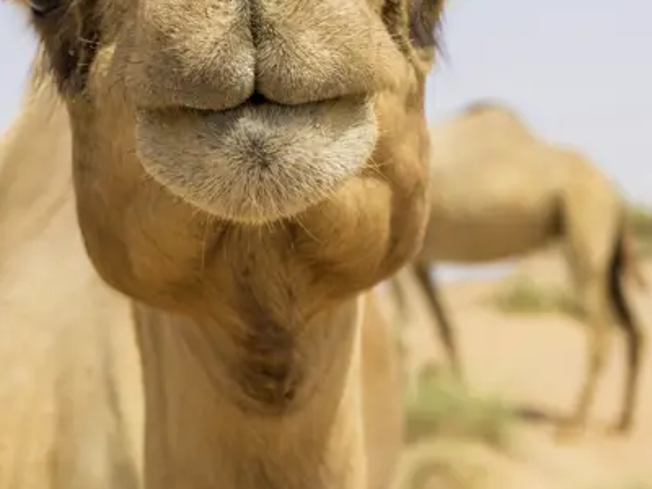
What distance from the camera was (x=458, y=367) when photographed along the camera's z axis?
13.0 m

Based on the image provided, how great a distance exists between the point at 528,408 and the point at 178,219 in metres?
11.1

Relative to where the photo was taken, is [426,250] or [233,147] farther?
[426,250]

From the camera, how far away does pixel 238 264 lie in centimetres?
208

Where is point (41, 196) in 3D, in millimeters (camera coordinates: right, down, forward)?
(-642, -109, 3507)

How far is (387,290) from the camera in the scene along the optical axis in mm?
21417

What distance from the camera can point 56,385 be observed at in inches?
117

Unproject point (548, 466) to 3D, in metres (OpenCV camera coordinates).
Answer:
(1.48, 1.47, 10.30)

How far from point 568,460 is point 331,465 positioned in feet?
28.1

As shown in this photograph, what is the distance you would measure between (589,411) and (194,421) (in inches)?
419

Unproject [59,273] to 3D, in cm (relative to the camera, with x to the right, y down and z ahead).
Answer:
(-56, 6, 326)

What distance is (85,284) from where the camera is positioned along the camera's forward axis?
125 inches

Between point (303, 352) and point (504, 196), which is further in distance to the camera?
point (504, 196)

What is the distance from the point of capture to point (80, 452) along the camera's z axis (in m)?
2.76

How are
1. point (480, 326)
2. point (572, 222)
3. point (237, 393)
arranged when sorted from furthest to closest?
point (480, 326), point (572, 222), point (237, 393)

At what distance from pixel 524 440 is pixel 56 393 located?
8.11 meters

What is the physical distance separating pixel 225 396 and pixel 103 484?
590mm

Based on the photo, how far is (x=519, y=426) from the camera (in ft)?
36.4

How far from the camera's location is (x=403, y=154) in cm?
217

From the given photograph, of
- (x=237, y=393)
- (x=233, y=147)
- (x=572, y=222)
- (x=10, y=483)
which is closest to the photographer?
(x=233, y=147)

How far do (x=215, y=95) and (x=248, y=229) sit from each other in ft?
1.04

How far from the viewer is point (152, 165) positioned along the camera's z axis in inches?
72.9

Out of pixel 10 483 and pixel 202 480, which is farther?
pixel 10 483
